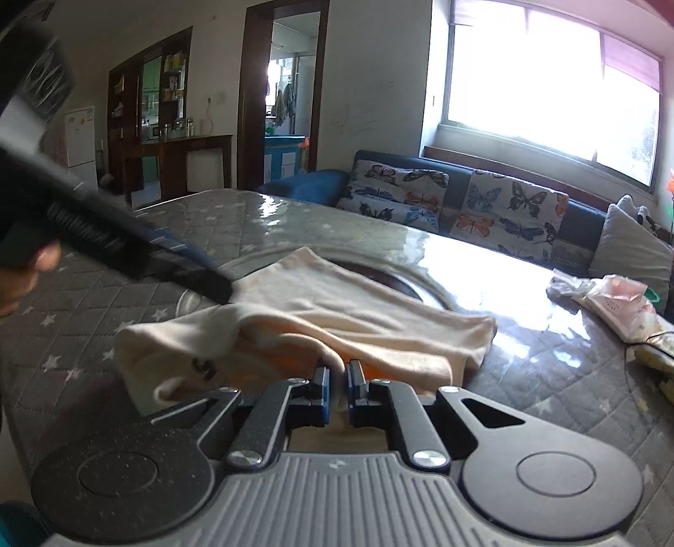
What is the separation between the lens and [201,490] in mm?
44

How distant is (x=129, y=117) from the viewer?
3214 mm

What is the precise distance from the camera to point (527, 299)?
1.290 ft

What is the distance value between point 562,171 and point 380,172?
4.996 ft

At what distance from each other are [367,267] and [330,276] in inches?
2.62

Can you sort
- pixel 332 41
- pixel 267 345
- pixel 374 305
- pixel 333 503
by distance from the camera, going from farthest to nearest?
pixel 332 41 > pixel 374 305 > pixel 267 345 > pixel 333 503

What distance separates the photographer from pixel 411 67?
162.9cm

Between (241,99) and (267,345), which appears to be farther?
(241,99)

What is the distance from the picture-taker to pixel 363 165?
189.1cm

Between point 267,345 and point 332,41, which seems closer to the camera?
point 267,345

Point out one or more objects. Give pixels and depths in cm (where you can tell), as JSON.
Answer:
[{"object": "glossy tabletop", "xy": [485, 290], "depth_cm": 40.7}, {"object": "blown-out window", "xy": [552, 88]}, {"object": "sofa", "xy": [456, 205], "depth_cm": 173.7}]

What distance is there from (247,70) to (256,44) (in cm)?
27.8

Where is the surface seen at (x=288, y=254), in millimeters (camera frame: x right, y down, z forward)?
(-72, -55, 460)

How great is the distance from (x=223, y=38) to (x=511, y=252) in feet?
9.928

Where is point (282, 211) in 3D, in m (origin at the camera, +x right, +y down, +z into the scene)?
(-0.117, -0.170, 0.648)

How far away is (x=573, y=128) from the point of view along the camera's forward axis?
1.776m

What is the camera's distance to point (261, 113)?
2.513 metres

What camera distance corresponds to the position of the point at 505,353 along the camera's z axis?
28.7 centimetres
